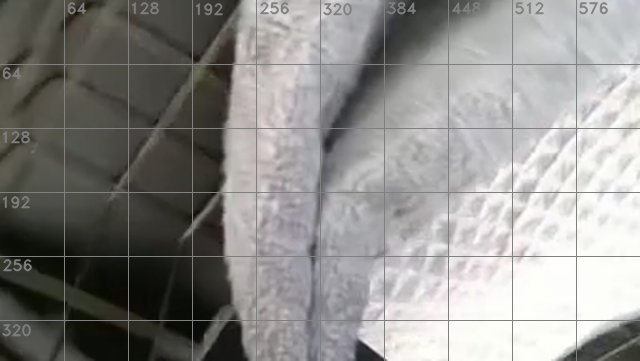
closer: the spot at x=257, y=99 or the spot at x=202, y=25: The spot at x=257, y=99
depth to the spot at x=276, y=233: 81 mm
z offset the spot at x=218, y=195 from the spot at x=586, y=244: 43 mm
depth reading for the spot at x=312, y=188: 85 mm
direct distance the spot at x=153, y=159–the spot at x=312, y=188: 121 mm
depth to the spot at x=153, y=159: 194 mm
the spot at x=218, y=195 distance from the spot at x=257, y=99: 121 mm
